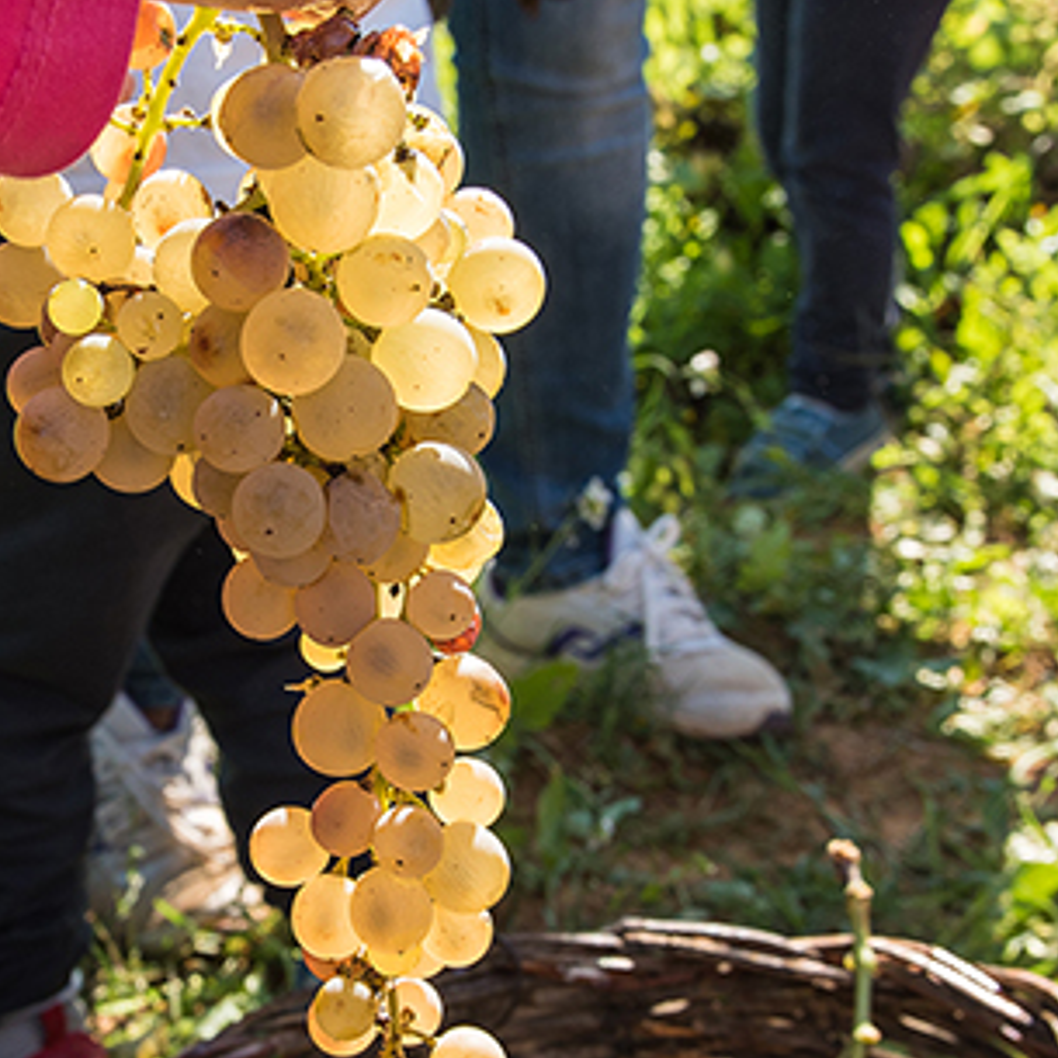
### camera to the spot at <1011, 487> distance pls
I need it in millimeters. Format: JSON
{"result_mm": 1980}

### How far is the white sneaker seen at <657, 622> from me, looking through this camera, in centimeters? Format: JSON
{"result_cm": 163.8}

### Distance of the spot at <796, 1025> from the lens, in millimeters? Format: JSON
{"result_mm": 1217}

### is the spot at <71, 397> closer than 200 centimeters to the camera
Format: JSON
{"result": true}

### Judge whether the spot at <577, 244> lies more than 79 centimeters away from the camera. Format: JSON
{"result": true}

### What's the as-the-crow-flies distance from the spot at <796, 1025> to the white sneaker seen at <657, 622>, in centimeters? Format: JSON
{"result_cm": 45.3}

